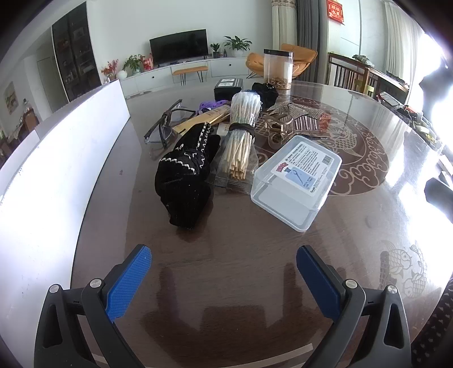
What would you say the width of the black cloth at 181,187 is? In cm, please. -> 4.4 centimetres
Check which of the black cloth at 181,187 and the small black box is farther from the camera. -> the small black box
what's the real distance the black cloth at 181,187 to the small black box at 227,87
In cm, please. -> 28.1 centimetres
